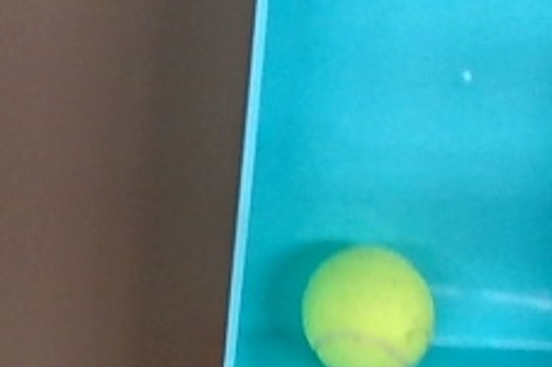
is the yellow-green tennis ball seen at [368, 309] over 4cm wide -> Yes.
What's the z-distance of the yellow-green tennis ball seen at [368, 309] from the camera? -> 45.1cm.
